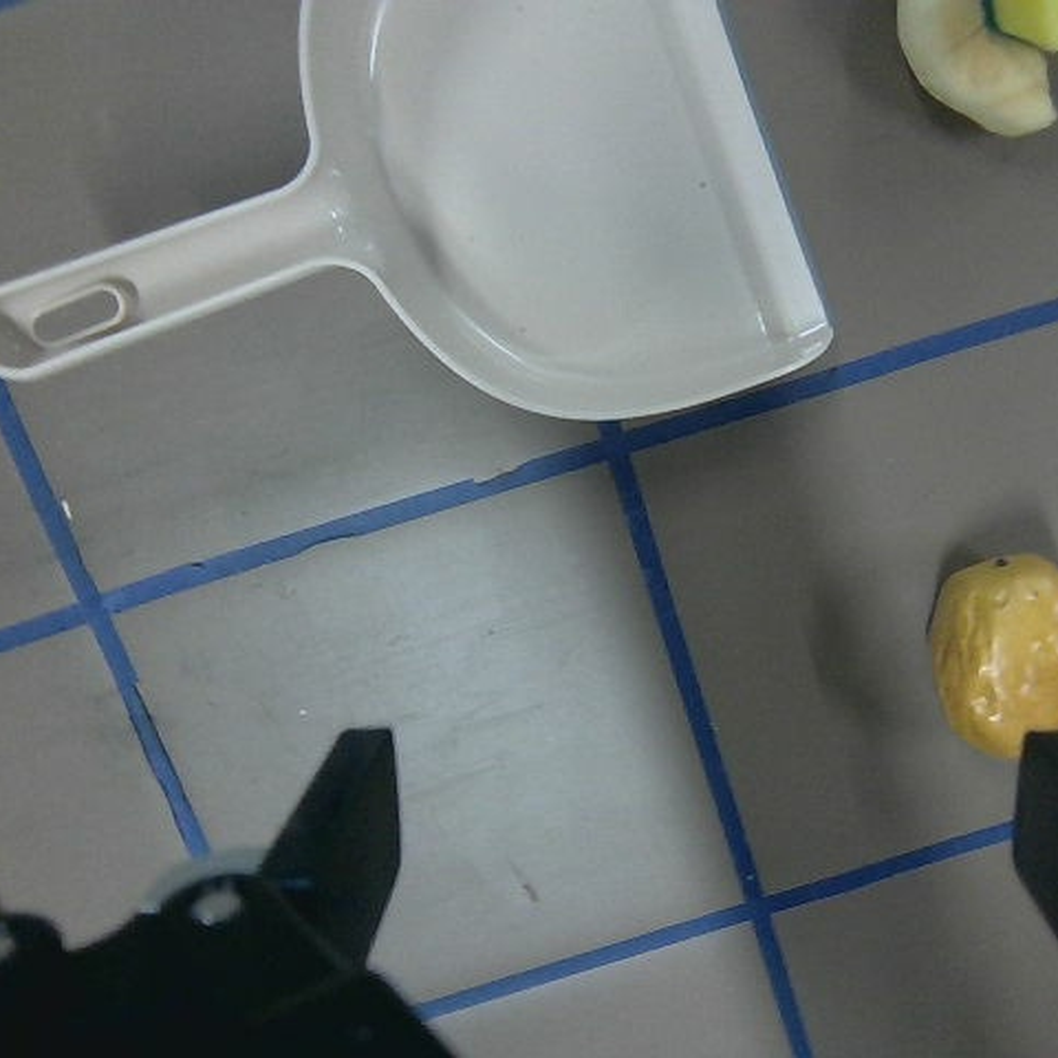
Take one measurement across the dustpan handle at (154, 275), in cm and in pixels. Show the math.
Real size ≈ 3.8 cm
Edges: (141, 239), (172, 324)
Size in pixels = sqrt((172 - 141)^2 + (324 - 239)^2) = 90 px
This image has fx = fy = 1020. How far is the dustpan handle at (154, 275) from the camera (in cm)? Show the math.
Distance from the camera = focal length * real size / size in pixels = 1020 * 3.8 / 90 = 43.1 cm
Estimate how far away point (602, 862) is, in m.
0.47
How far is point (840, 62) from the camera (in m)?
0.43
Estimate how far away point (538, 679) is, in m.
0.45
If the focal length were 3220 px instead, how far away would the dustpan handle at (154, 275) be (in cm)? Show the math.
Distance from the camera = focal length * real size / size in pixels = 3220 * 3.8 / 90 = 136.0 cm
